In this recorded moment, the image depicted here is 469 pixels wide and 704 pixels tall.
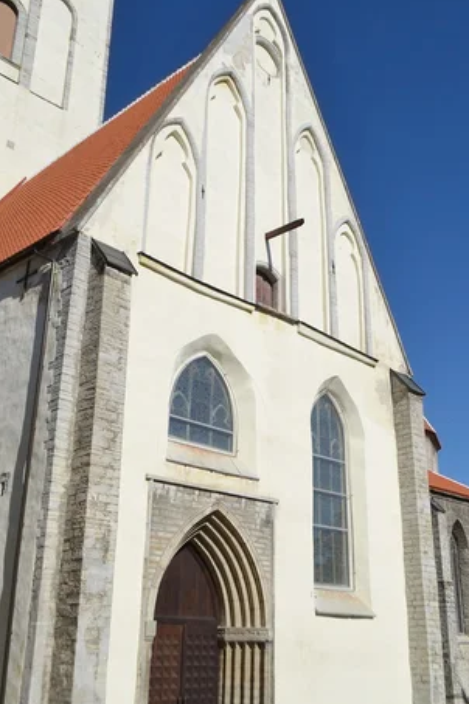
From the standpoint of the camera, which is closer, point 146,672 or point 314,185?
point 146,672

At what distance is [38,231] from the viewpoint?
1285 cm

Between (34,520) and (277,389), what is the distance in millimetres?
5232

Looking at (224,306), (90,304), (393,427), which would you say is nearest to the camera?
(90,304)

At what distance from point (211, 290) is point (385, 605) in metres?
6.72

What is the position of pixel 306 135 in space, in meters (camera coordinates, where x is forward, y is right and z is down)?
(17.39, 1.59, -4.78)

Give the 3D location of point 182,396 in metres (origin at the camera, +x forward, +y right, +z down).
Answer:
(12.71, -0.83, 0.71)

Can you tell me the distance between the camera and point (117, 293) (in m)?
11.4

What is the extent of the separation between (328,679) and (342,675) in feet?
1.19

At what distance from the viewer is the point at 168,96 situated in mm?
14013

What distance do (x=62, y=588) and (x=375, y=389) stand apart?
27.8 feet

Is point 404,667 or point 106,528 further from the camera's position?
point 404,667

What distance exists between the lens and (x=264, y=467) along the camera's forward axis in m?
13.3

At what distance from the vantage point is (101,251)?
11.5m

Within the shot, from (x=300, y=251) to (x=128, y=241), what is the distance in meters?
4.76

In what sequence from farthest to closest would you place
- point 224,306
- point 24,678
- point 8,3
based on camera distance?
1. point 8,3
2. point 224,306
3. point 24,678

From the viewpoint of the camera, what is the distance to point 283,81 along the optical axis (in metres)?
17.3

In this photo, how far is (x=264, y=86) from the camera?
16.7 m

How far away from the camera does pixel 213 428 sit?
13.1m

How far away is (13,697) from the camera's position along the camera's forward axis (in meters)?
9.60

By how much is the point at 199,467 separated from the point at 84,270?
3.45 metres

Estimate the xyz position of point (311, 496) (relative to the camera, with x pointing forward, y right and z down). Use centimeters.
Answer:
(1399, 136, 257)

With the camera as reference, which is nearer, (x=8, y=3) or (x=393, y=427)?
(x=393, y=427)
